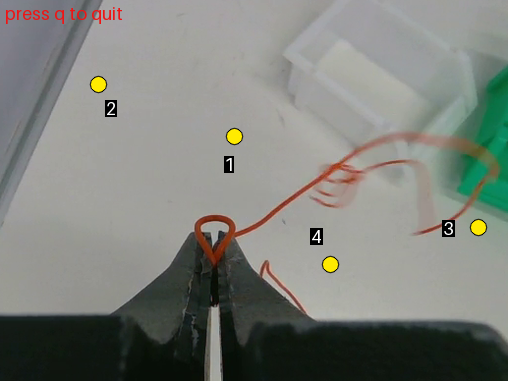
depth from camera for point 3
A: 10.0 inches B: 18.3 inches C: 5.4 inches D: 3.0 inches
B: 18.3 inches
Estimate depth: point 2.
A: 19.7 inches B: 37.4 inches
A: 19.7 inches
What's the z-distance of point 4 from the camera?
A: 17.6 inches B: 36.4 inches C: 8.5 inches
A: 17.6 inches
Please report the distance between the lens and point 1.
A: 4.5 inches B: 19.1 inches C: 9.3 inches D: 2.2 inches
B: 19.1 inches
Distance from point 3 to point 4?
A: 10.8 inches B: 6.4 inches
B: 6.4 inches
